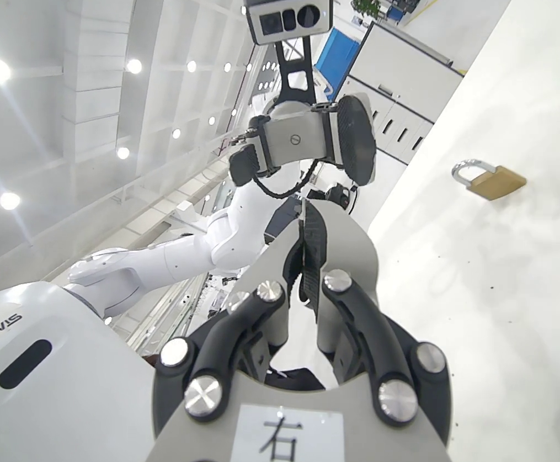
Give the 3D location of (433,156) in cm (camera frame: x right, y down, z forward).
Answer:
(27.6, -13.2, 44.6)

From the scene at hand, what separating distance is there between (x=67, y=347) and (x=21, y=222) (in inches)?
175.20

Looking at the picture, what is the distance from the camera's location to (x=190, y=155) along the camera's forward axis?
20.268 ft

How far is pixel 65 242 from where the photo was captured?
4.278 meters

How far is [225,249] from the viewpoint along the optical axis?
540mm

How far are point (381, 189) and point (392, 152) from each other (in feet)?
1.579

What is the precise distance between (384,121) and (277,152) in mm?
2243

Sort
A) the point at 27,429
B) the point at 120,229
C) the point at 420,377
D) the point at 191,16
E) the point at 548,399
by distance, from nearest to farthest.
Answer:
the point at 420,377
the point at 548,399
the point at 27,429
the point at 191,16
the point at 120,229

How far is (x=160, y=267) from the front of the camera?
59.1 centimetres

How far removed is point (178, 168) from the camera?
6007 mm

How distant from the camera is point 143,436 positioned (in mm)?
348

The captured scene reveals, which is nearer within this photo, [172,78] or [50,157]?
[50,157]

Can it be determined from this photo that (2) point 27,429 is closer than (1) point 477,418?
No

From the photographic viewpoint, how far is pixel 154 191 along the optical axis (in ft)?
18.830

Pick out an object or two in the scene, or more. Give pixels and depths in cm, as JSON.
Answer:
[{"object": "padlock", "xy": [491, 182], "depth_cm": 25.7}]

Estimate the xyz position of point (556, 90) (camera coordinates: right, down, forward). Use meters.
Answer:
(0.290, -0.147, 0.236)

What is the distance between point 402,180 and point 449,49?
3215 mm

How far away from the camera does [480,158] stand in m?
0.323
